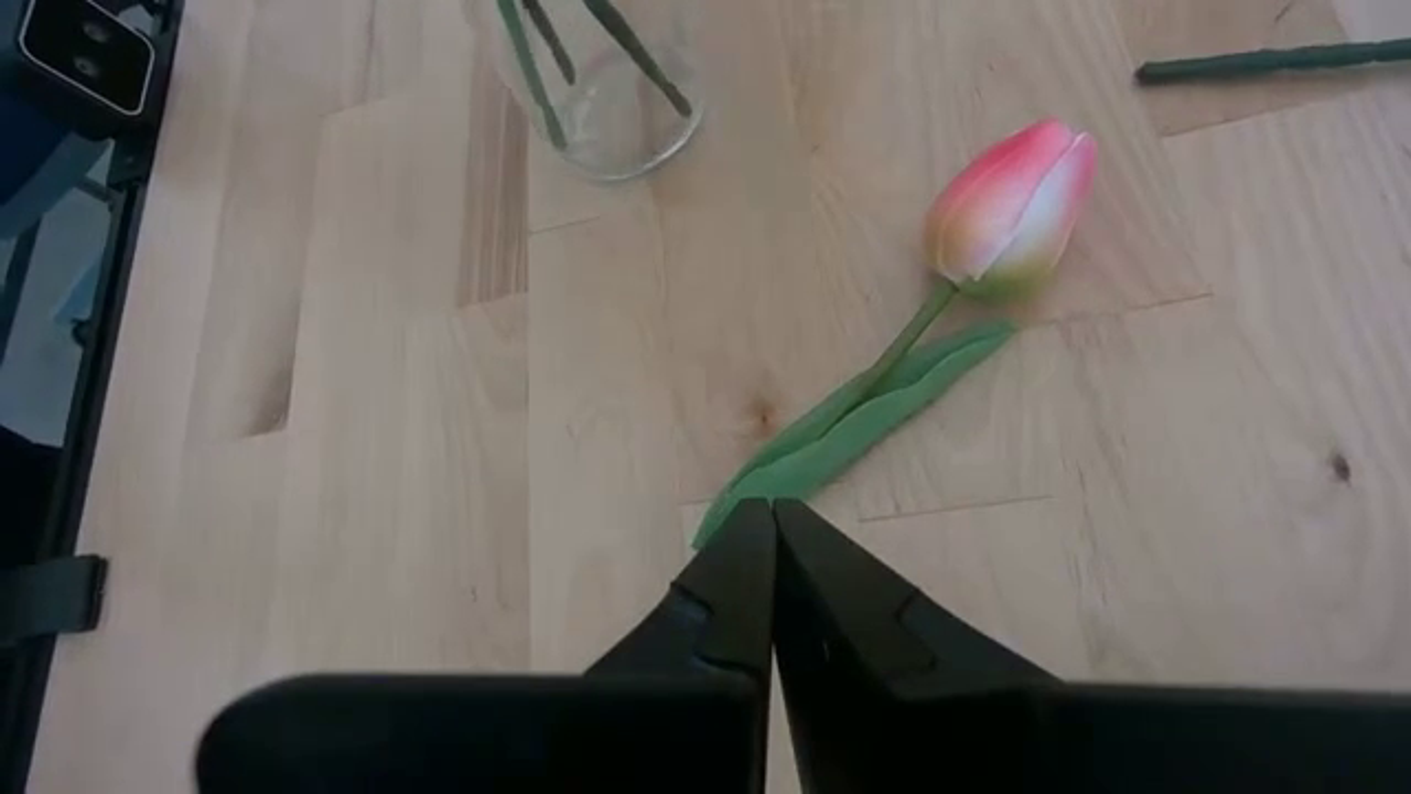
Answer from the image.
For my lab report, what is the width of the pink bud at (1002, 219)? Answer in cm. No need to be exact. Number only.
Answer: 3
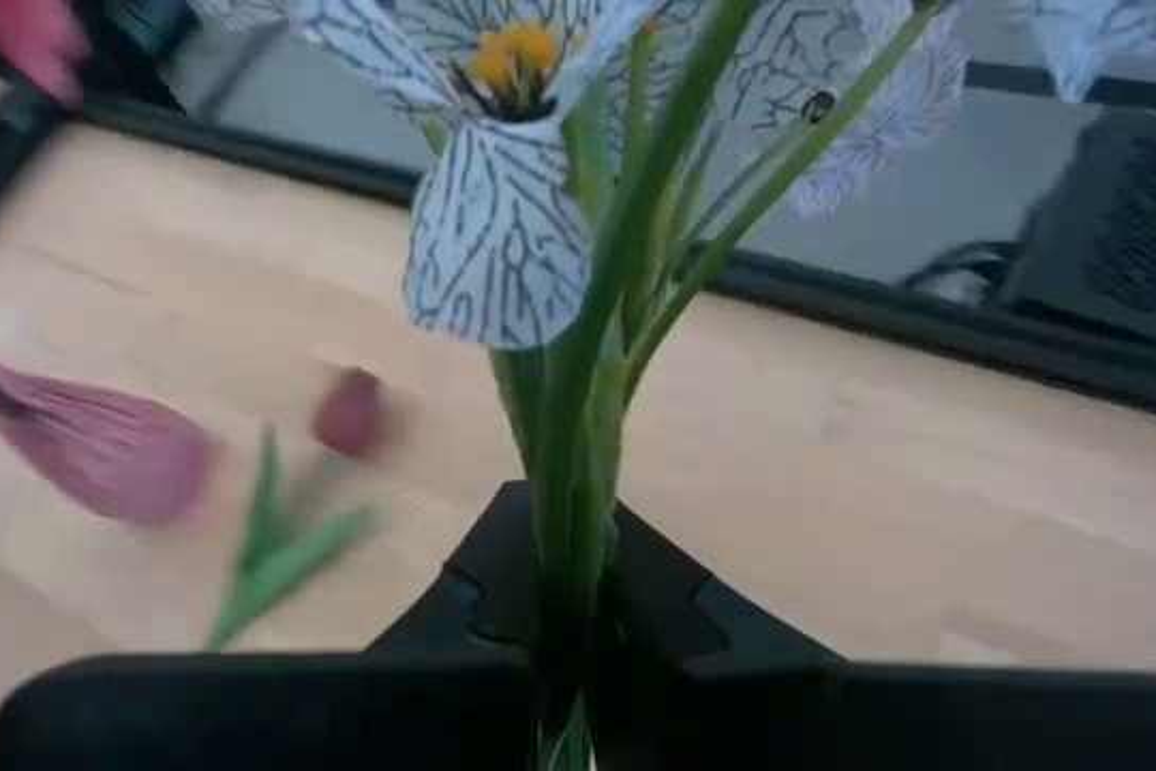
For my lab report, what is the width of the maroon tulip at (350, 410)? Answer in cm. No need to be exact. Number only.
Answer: 3
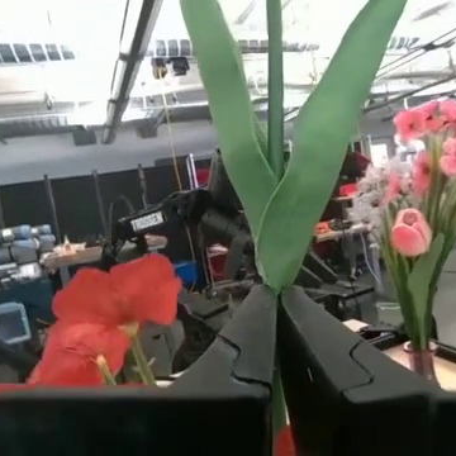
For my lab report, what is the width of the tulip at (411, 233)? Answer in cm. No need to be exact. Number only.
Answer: 3
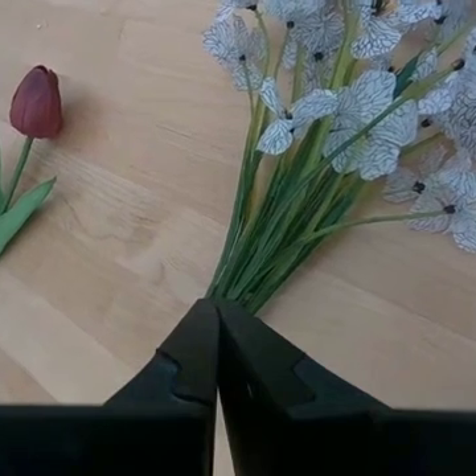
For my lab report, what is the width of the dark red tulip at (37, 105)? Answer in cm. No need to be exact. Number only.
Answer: 3
